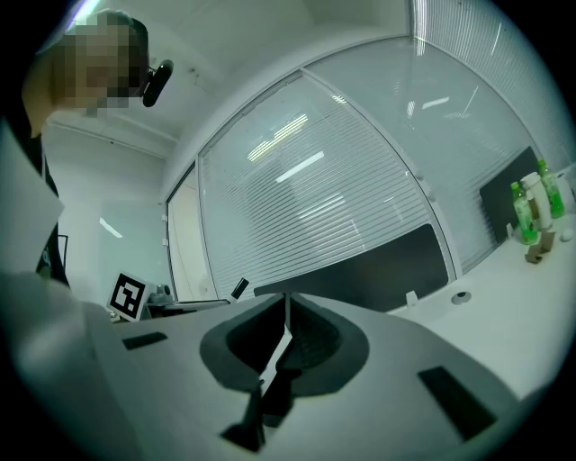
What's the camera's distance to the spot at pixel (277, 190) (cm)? 68 cm
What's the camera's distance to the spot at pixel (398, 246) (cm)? 39 cm
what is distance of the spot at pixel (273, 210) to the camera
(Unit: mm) 673 mm
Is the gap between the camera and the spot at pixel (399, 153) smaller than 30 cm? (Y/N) N
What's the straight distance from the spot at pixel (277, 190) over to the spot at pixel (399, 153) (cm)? 58 cm
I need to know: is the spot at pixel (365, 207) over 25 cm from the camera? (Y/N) Y
